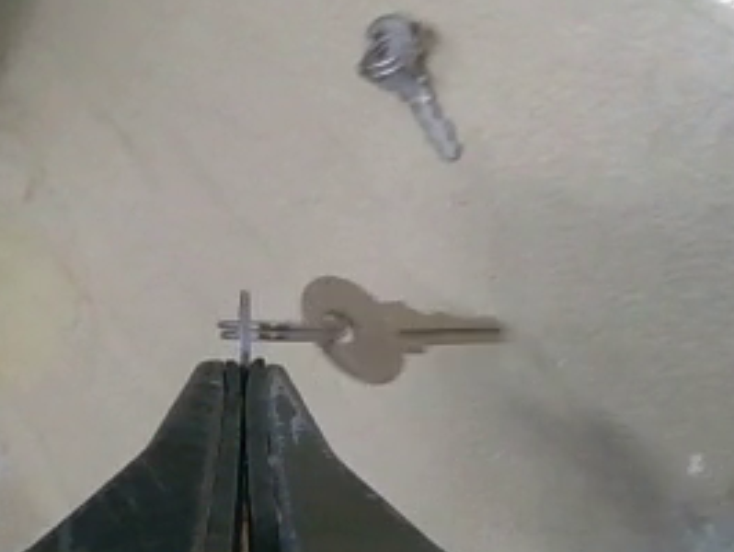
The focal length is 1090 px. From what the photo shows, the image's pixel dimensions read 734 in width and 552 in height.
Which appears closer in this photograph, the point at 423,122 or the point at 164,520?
the point at 164,520

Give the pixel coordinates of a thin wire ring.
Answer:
(244, 318)

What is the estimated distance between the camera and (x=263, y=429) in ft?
0.377

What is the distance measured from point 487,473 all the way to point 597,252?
0.046 metres

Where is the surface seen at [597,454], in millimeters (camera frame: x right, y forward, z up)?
(38, 188, -30)

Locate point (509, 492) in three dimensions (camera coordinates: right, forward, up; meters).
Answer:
(0.025, 0.200, -0.039)

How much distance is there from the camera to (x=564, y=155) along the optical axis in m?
0.195

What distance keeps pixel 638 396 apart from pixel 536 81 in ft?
0.194

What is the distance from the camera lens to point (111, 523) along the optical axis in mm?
88

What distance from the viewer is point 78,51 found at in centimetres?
30.5

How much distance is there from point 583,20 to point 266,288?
0.093m

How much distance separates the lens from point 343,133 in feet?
0.762

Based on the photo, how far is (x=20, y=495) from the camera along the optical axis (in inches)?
12.41

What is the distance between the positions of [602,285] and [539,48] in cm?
4.5

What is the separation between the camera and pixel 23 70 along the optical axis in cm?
32.6

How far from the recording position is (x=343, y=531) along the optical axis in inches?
3.46

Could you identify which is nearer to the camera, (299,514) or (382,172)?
(299,514)

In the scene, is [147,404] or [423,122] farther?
[147,404]

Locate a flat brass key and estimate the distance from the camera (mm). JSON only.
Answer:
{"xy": [365, 329], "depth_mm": 223}
